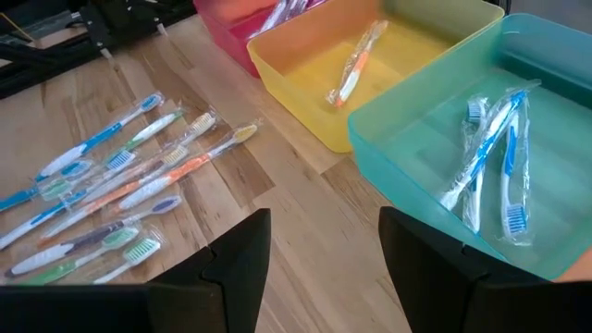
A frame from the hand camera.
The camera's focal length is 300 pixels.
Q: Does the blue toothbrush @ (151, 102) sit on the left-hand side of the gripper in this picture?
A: Yes
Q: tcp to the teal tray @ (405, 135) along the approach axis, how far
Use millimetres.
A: 229 millimetres
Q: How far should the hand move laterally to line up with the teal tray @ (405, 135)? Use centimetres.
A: 10.4 centimetres right
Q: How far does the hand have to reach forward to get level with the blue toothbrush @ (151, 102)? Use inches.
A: 13.1 inches
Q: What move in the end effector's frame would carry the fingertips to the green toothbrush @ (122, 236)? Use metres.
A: 0.187 metres left, 0.111 metres down and 0.152 metres forward
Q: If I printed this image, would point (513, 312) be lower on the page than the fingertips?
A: Yes
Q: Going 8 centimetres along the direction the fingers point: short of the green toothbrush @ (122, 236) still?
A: Yes
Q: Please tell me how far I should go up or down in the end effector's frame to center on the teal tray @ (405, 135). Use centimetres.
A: 3.0 centimetres down
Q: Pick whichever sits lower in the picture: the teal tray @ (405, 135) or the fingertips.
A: The fingertips
